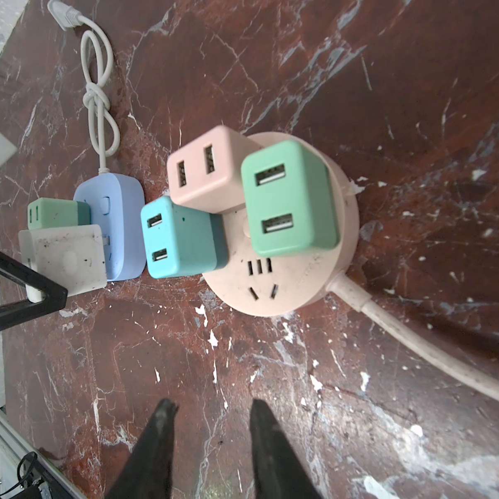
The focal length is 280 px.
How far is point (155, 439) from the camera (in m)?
0.074
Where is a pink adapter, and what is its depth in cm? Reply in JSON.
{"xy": [203, 167], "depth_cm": 13.1}
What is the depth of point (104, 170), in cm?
30.5
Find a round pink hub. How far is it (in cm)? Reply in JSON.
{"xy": [287, 285], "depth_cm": 15.4}
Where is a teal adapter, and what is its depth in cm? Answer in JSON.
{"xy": [182, 238], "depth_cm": 15.0}
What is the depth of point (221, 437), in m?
0.224
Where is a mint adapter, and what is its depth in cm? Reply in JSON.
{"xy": [290, 198], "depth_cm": 10.4}
